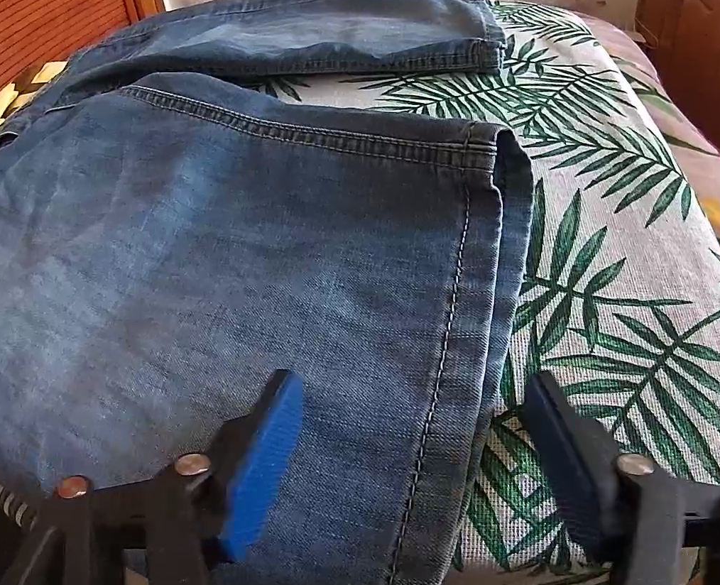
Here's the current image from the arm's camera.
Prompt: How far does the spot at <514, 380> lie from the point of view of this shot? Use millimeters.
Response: About 107 millimeters

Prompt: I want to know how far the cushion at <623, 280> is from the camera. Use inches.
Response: About 4.6 inches

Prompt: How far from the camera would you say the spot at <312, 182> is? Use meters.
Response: About 0.147 meters

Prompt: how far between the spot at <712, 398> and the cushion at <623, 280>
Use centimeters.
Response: About 4.6 centimeters

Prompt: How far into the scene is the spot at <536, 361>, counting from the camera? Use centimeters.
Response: About 10.8 centimeters

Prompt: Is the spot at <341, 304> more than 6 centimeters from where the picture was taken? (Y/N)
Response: Y

